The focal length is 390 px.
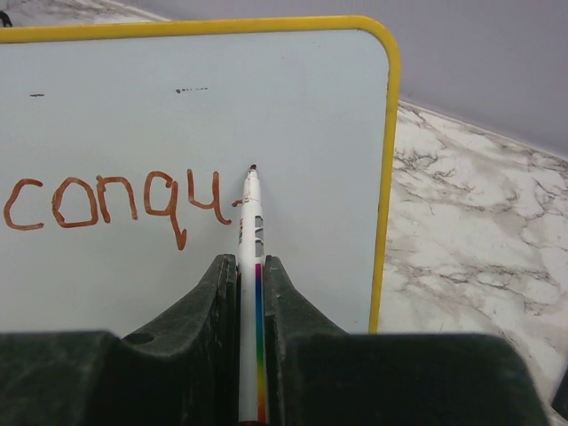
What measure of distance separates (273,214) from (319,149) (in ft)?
0.13

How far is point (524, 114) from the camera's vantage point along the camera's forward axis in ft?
1.68

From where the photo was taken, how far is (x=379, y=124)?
7.29 inches

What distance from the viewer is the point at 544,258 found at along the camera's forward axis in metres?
0.44

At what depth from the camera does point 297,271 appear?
203 millimetres

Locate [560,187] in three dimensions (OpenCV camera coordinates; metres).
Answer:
(0.346, -0.032, 0.494)

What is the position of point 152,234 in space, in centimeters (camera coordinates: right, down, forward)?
(-6.5, 1.1, 18.6)

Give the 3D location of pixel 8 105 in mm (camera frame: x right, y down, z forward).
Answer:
(-119, -46, 159)

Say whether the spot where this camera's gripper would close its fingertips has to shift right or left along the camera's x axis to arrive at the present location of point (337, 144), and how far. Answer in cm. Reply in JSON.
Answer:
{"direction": "right", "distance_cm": 3.8}

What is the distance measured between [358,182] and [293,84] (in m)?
0.06

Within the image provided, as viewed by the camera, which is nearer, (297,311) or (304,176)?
(297,311)

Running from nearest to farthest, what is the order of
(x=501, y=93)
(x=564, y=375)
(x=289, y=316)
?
(x=289, y=316) < (x=564, y=375) < (x=501, y=93)

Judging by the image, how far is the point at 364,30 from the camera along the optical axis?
0.17 meters

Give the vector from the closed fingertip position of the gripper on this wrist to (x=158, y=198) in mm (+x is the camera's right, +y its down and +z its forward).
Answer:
(-48, -27, 32)

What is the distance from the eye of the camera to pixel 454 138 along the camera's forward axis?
0.51m

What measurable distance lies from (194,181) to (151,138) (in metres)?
0.03

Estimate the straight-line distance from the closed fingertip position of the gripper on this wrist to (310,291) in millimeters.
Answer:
69

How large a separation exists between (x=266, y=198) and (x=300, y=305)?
0.10 m

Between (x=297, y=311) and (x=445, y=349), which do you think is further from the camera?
(x=297, y=311)

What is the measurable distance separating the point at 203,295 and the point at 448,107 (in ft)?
1.74

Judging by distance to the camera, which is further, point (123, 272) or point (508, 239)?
point (508, 239)

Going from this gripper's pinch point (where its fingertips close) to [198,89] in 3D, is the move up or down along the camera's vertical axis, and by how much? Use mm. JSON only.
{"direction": "up", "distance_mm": 75}

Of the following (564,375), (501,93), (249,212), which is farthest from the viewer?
(501,93)

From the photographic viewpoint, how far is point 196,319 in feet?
0.28

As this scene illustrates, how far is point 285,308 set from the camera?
0.09 m

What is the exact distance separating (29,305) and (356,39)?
205 mm

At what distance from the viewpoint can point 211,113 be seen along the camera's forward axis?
6.77 inches
